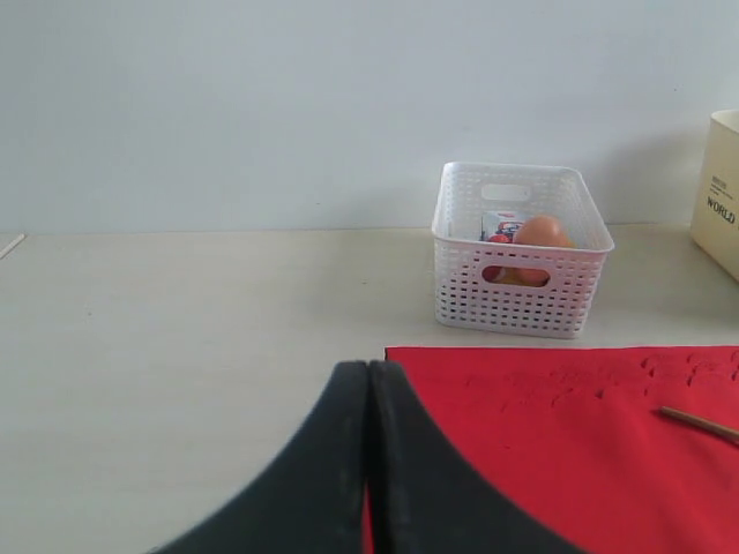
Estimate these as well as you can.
| point <52, 486> depth from viewpoint (inches) | 14.0 |
| distance camera to point <364, 222> (inches) | 27.4 |
| extra camera distance point <127, 206> compared to point <437, 240> (inches) | 8.2 |
| 3D dist point <232, 98> to point <418, 477> (inches) | 24.0 |
| range to point <418, 477> (inches) | 2.9 |
| point <470, 331> to point <52, 486> dist (inches) | 13.0 |
| sensor-to-point <470, 331> distance (inches) | 19.7 |
| point <232, 98> range from camera (inches) | 24.8 |
